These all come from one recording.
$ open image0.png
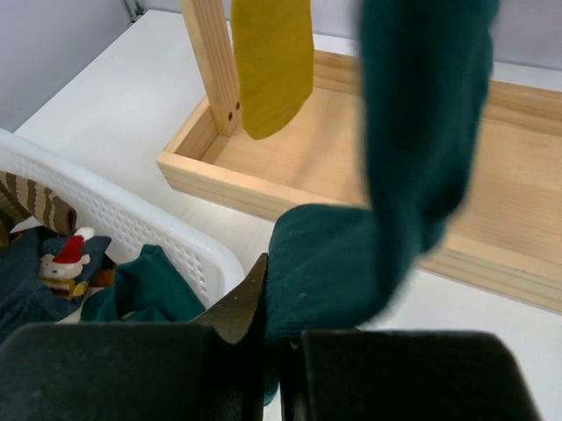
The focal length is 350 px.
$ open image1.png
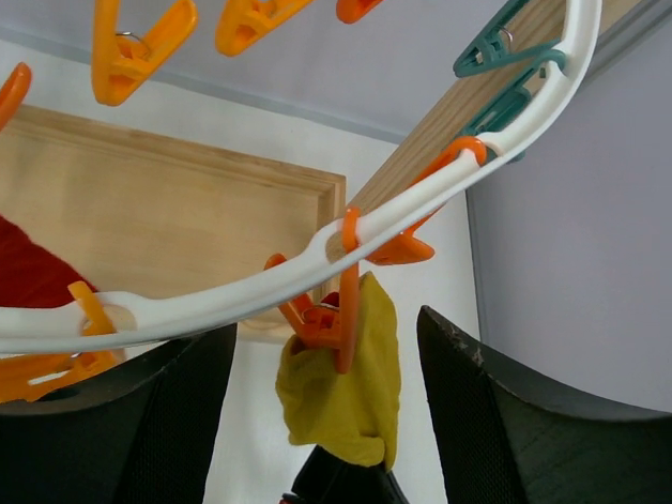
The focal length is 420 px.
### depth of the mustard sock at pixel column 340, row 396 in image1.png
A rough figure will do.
approx. 19 centimeters

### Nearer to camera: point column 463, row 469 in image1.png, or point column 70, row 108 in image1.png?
point column 463, row 469 in image1.png

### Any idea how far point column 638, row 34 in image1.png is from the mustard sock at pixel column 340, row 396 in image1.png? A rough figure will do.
approx. 60 centimeters

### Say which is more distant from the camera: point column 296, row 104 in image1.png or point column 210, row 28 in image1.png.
point column 296, row 104 in image1.png

